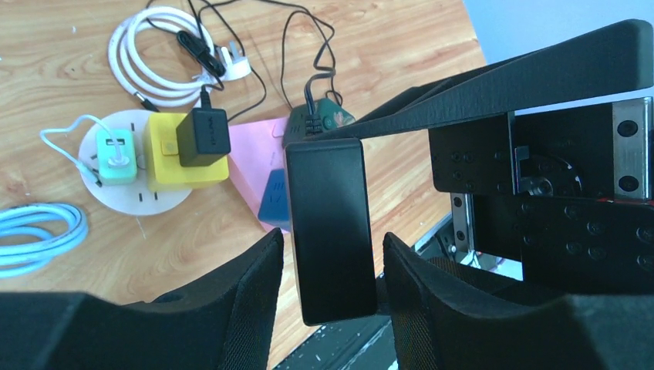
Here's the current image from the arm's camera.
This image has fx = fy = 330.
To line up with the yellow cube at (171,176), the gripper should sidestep left.
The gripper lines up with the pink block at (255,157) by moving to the left.
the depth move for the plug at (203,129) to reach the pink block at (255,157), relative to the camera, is farther
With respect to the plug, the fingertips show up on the right side of the frame.
